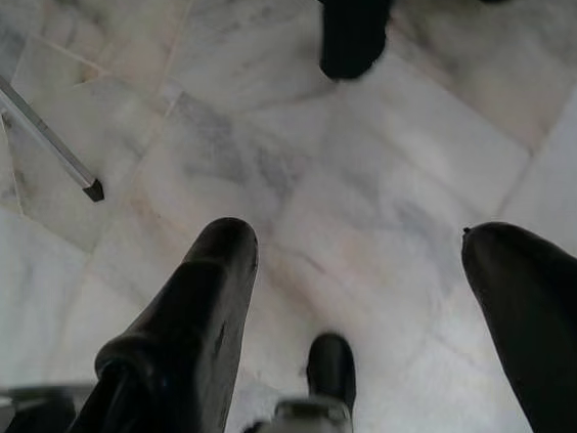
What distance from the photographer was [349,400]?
1.981 ft

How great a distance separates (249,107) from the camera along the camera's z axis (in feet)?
2.28

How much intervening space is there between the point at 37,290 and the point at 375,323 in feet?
1.98

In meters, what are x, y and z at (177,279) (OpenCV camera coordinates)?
(-0.019, 0.011, 0.073)

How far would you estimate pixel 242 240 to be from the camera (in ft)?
0.30

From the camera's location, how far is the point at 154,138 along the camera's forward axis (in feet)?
2.39

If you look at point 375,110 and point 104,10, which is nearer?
point 375,110

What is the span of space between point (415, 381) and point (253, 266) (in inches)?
23.60

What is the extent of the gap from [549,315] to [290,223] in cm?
60.1

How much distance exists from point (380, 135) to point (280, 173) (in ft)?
0.56

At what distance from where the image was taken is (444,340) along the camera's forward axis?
24.15 inches

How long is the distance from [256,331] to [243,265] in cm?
60.7

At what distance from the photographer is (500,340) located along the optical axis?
85 millimetres

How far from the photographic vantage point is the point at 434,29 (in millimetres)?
639

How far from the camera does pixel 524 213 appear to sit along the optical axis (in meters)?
0.60

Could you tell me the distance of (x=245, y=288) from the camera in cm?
8.9

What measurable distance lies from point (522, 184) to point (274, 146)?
0.39m

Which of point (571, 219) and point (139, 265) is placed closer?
point (571, 219)

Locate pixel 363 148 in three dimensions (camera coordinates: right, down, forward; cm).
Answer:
(12.0, -10.8, 65.1)

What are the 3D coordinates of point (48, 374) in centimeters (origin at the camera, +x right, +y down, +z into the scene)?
(-42.5, 27.9, 74.3)
